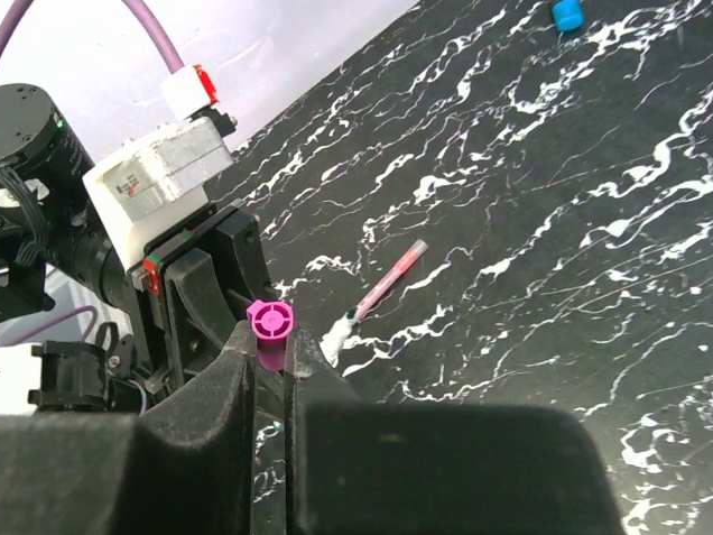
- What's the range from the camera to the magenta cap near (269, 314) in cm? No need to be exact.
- Somewhere near 14 centimeters.
